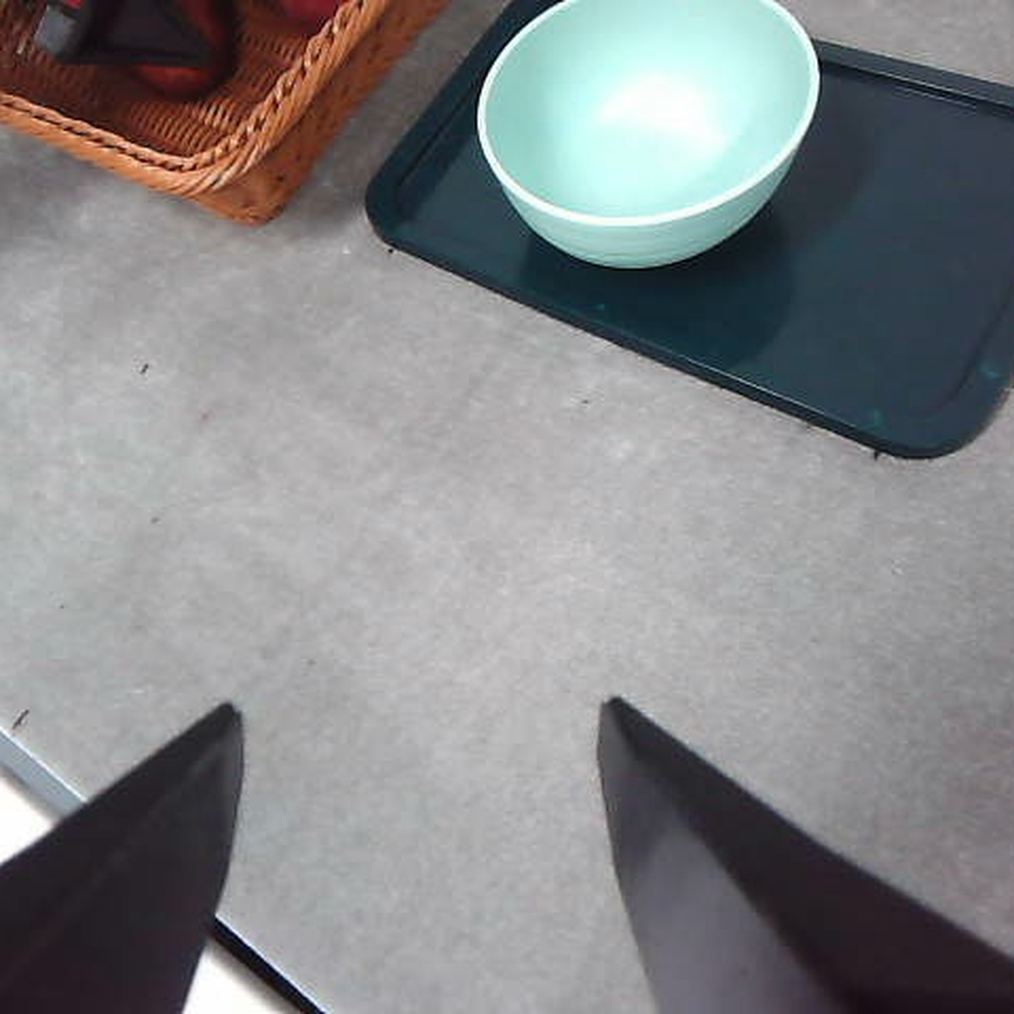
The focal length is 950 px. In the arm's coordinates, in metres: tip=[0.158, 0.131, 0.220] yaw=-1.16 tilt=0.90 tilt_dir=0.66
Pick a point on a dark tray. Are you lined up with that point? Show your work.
Dark tray: at (877, 305)
Spot straight below the gripper: (603, 903)
Error right in the image ≈ 0.116 m
Error up in the image ≈ 0.200 m
Image right, in the arm's axes = (cos(yaw), sin(yaw)) = (cos(-1.16), sin(-1.16)) = (0.399, -0.917)
Image up, in the arm's axes = (-sin(yaw), cos(yaw)) = (0.917, 0.399)
Move = error right × image right + error up × image up = 0.116 × (0.399, -0.917) + 0.200 × (0.917, 0.399) = (0.230, -0.027) m
Goal = tip + move = (0.158, 0.131) + (0.230, -0.027) = (0.388, 0.104) m
Length of the move = √(0.230² + (-0.027)²) = 0.232 m
Lined up (within 0.02 m)? 0.232 ≥ 0.02, so no
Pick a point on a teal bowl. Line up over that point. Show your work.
Teal bowl: at (643, 125)
Spot straight below the gripper: (603, 903)
Error right in the image ≈ 0.043 m
Error up in the image ≈ 0.299 m
Image right, in the arm's axes = (cos(yaw), sin(yaw)) = (cos(-1.16), sin(-1.16)) = (0.399, -0.917)
Image up, in the arm's axes = (-sin(yaw), cos(yaw)) = (0.917, 0.399)
Move = error right × image right + error up × image up = 0.043 × (0.399, -0.917) + 0.299 × (0.917, 0.399) = (0.291, 0.080) m
Goal = tip + move = (0.158, 0.131) + (0.291, 0.080) = (0.449, 0.211) m
Length of the move = √(0.291² + 0.080²) = 0.302 m
Lined up before moving (within 0.02 m)? 0.302 ≥ 0.02, so no
